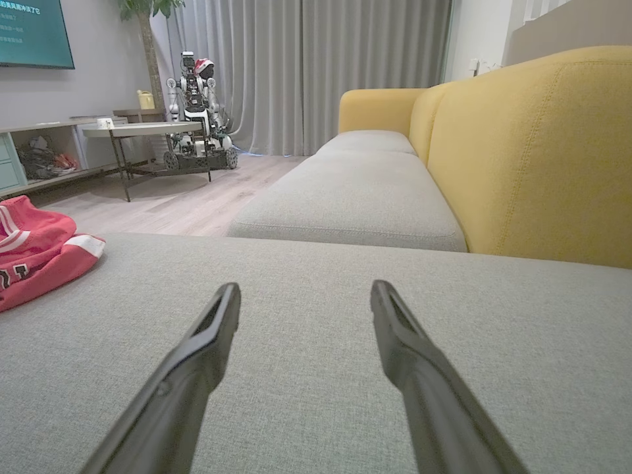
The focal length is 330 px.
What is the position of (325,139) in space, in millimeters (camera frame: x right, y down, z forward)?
(104, -1116, 3870)

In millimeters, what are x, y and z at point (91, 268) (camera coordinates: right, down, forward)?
(-323, 45, 447)

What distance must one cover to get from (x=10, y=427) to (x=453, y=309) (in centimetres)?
41.3

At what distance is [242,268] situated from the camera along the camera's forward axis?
0.435m

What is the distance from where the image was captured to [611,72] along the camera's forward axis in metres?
0.509

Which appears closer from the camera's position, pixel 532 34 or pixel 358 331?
pixel 358 331

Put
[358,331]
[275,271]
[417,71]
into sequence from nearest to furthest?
[358,331] < [275,271] < [417,71]

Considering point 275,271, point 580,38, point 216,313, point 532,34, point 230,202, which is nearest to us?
point 216,313

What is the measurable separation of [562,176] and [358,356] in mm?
504

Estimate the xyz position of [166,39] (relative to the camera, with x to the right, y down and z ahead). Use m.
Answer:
(-1.698, -2.240, 3.731)

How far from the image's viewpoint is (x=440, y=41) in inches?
131.69

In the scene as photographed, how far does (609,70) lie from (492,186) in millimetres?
234

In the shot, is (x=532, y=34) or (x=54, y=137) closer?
(x=532, y=34)

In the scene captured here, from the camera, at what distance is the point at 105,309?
0.349 meters

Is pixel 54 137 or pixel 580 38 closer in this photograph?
pixel 580 38

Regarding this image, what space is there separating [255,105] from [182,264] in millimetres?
3809

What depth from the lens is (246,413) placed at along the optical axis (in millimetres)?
234

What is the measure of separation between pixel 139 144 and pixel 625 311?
3.688m

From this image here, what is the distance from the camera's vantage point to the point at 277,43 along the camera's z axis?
142.37 inches

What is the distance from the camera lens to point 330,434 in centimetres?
22.1

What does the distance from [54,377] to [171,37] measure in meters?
4.530

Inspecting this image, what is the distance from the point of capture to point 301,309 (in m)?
0.345

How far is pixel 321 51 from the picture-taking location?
3.568 metres
